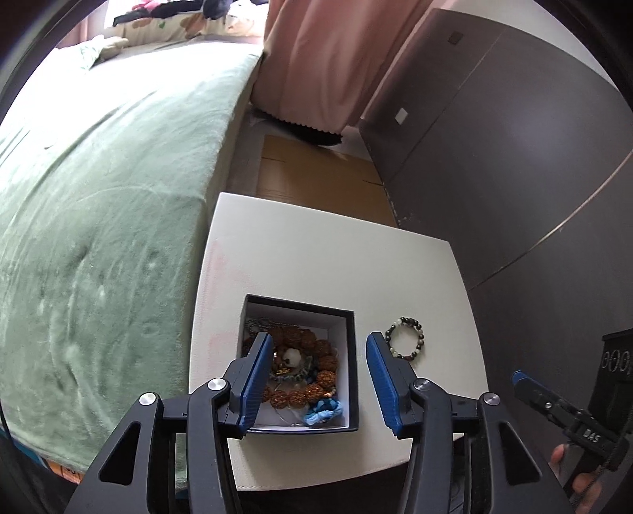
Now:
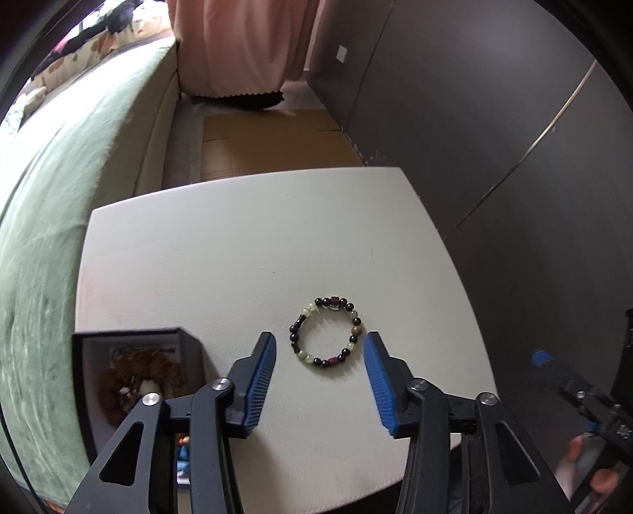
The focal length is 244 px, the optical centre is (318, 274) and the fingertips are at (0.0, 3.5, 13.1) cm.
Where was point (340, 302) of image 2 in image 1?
[413, 322]
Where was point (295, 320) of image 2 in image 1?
[388, 327]
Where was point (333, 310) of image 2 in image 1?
[408, 326]
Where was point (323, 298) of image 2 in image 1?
[405, 317]
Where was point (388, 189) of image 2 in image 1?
[441, 257]
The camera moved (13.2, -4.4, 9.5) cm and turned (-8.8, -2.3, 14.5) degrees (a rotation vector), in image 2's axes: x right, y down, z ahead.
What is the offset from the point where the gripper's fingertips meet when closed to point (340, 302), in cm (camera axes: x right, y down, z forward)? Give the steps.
Match in image 1: (413, 322)
Lens distortion: too large to triangulate
Depth ≈ 22.0 cm
Right of the camera = (x - centre x) * depth / focal length = (340 - 318) * 22.0 / 244 = 2.0 cm
Down from the camera = (y - centre y) * depth / focal length = (302 - 274) * 22.0 / 244 = 2.5 cm
Offset = (right, down, depth) - fingertips = (2.0, 2.5, 22.0) - (0.0, 3.5, 13.1) = (2.0, -1.0, 8.9) cm
Is that point where the fingertips would close? no
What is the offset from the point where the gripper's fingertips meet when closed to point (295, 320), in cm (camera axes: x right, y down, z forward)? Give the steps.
Match in image 1: (388, 327)
Lens distortion: small
With the camera's turn undone = (388, 327) rotated by (8.8, 2.3, -14.5) degrees = (404, 269)
Disparity in x = 404 - 295 = 109 px
Pixels from centre = 404 - 318 = 86 px
Depth = (focal length * move right - pixels from centre * move ahead) / disparity = (244 * 13.2 - 86 * 9.5) / 109 = (3220.8 - 817) / 109 = 2403.8 / 109 = 22.1 cm
Right of the camera = (x - centre x) * depth / focal length = (295 - 318) * 22.1 / 244 = -2.1 cm
Down from the camera = (y - centre y) * depth / focal length = (320 - 274) * 22.1 / 244 = 4.2 cm
Offset = (right, down, depth) - fingertips = (-2.1, 4.2, 22.1) - (0.0, 3.5, 13.1) = (-2.1, 0.7, 9.0) cm
Is that point where the fingertips would close? no
